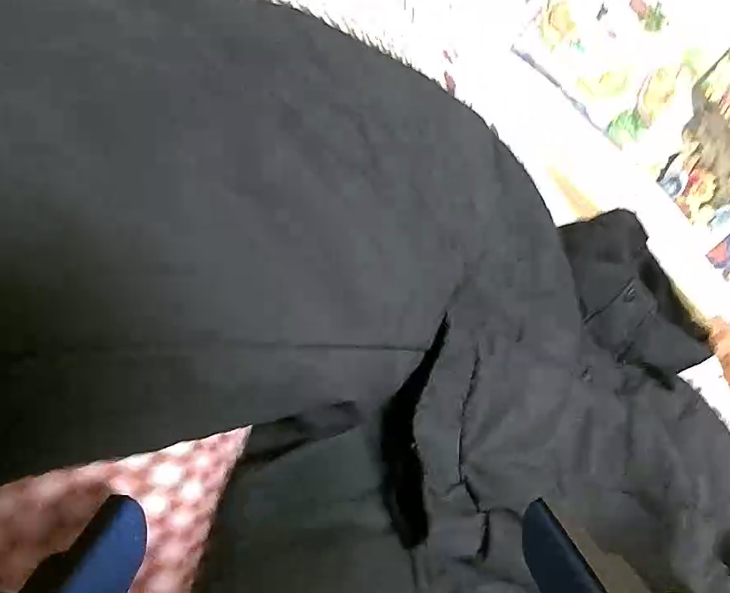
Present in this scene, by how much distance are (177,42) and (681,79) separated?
31.75 inches

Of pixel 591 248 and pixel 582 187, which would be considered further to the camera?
pixel 582 187

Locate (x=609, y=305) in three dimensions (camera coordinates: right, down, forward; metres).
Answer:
(0.211, 0.003, 0.409)

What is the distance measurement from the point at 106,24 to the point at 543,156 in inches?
29.95

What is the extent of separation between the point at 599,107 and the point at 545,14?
171 mm

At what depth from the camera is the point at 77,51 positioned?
0.116m

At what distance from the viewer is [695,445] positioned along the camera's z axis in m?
0.413

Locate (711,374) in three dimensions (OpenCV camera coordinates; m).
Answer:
(0.491, 0.093, 0.598)

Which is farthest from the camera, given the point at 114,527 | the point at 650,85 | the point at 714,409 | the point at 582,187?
the point at 582,187

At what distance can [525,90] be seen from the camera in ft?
2.347

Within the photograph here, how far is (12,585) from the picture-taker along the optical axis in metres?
0.074

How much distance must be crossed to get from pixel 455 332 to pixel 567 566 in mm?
146

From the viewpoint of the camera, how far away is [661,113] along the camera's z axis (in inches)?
27.40

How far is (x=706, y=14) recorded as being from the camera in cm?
57.5

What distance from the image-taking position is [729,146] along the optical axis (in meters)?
0.699

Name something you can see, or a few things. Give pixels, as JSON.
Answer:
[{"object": "sleeve", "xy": [94, 217]}]

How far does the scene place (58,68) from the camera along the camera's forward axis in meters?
0.108

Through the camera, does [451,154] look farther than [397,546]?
Yes
